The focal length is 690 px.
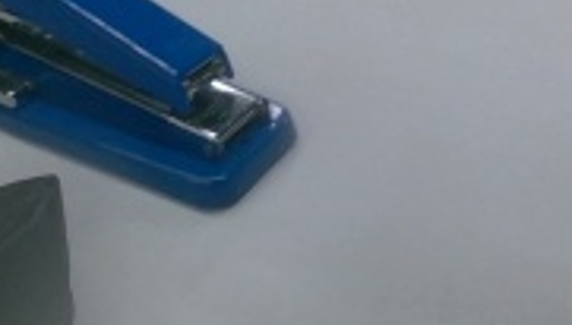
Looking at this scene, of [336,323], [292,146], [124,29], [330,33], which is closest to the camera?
[336,323]

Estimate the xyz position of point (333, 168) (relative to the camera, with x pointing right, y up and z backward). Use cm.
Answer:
(1.6, -0.2, -22.6)

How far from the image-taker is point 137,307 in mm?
186

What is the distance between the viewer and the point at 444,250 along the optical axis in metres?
0.197

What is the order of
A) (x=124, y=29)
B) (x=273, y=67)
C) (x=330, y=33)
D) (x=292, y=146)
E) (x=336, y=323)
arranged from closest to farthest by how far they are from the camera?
(x=336, y=323), (x=124, y=29), (x=292, y=146), (x=273, y=67), (x=330, y=33)

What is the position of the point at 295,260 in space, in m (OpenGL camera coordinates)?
(0.003, -0.028, -0.196)

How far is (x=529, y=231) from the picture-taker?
20.2 cm

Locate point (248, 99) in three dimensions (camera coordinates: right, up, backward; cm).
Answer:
(-1.2, 2.1, -22.5)

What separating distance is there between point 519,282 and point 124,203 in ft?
0.395

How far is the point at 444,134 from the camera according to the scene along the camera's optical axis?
239 mm

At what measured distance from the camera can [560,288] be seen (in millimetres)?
185

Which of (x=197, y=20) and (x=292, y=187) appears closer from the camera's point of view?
(x=292, y=187)

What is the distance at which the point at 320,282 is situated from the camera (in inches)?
7.47

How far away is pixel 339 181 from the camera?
0.221 meters

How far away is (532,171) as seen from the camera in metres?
0.222

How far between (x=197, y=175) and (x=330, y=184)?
42 millimetres

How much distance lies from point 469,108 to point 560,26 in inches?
3.09

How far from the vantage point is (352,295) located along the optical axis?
0.611ft

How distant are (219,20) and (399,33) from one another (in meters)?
0.079

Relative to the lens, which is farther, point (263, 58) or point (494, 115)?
point (263, 58)

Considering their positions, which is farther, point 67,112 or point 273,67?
point 273,67

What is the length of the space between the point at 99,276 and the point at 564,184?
0.146m

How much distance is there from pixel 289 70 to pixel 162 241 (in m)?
0.098
